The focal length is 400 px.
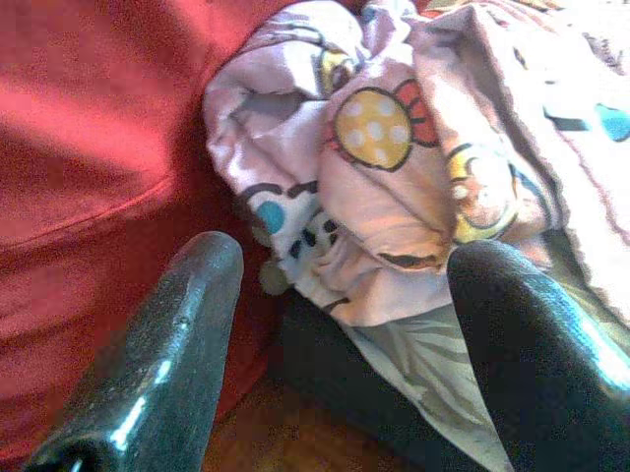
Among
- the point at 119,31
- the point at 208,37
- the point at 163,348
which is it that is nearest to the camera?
the point at 163,348

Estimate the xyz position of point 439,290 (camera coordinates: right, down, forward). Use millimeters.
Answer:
(99, 45, 313)

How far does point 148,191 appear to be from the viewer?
302 millimetres

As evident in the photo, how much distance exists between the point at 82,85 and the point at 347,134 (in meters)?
0.18

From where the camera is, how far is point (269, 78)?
0.33 meters

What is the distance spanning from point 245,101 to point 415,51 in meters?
0.15

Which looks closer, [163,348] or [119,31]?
[163,348]

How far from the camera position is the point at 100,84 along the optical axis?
0.720ft

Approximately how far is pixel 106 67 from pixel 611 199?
0.38 metres

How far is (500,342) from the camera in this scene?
7.7 cm

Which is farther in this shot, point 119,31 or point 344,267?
point 344,267

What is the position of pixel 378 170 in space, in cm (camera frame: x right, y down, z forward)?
(4.9, -4.9, 30.4)

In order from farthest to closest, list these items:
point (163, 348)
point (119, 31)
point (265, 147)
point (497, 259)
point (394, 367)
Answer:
point (394, 367)
point (265, 147)
point (119, 31)
point (497, 259)
point (163, 348)

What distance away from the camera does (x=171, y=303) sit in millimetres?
69

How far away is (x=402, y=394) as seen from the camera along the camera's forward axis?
0.45m

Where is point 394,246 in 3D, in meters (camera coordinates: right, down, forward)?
(0.060, 0.009, 0.299)

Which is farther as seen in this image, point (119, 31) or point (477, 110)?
point (477, 110)

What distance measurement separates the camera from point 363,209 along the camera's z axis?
30.7 centimetres

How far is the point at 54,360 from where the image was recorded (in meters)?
0.32

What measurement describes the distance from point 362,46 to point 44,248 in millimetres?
326

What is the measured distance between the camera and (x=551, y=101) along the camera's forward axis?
32.9 centimetres

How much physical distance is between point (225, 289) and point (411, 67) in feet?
0.93

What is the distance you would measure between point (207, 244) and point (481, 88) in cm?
28.6
